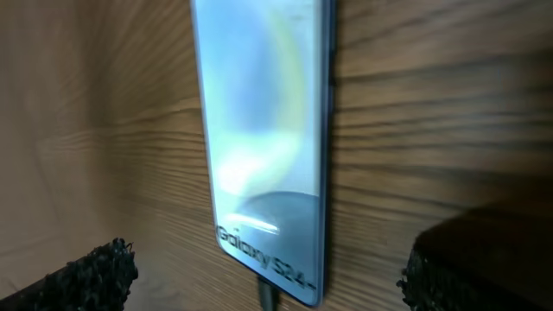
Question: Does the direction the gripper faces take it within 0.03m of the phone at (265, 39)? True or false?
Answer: false

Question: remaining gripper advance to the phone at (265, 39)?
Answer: 0.045m

